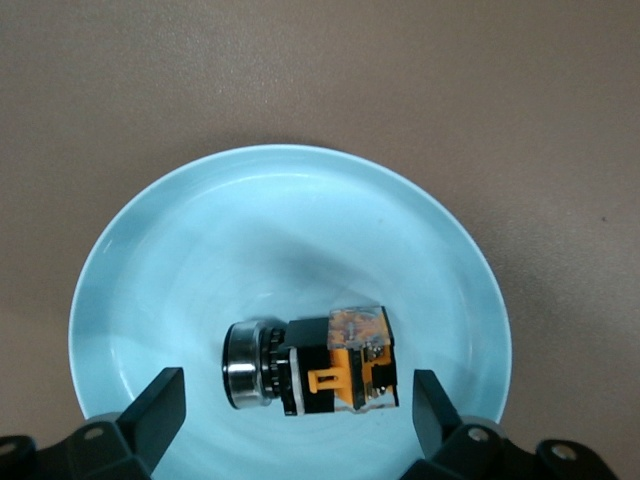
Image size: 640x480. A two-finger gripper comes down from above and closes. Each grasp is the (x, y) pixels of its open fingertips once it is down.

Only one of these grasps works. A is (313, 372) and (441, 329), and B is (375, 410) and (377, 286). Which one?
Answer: B

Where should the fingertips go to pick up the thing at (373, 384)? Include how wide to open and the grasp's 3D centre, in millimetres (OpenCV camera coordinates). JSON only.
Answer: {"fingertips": [[218, 344], [405, 343]], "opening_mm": 81, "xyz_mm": [-5, 43, 167]}

